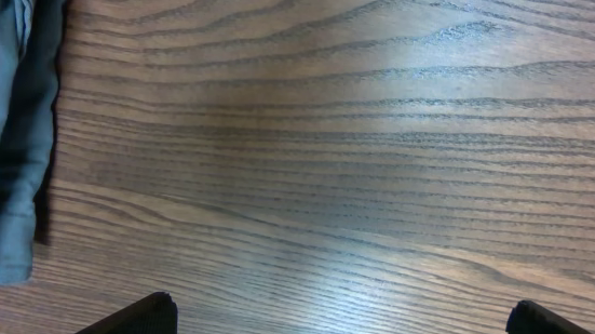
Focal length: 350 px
- Quick one: fingertip distance to the grey garment at pixel <17, 24>? Tell me briefly.
- Close to 15.9cm.
